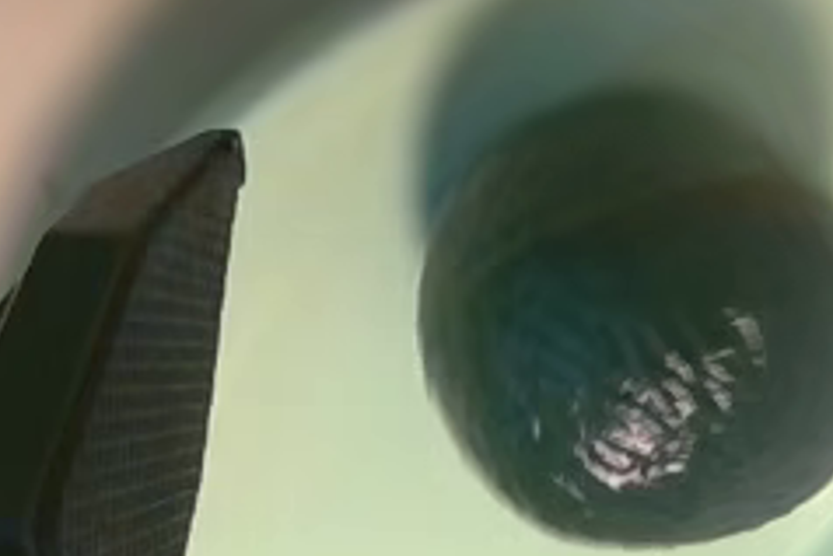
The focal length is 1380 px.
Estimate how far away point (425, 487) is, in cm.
21.7
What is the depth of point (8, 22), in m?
0.154
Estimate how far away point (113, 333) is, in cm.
9.4
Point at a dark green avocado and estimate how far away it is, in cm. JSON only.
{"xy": [652, 330], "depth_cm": 16.6}
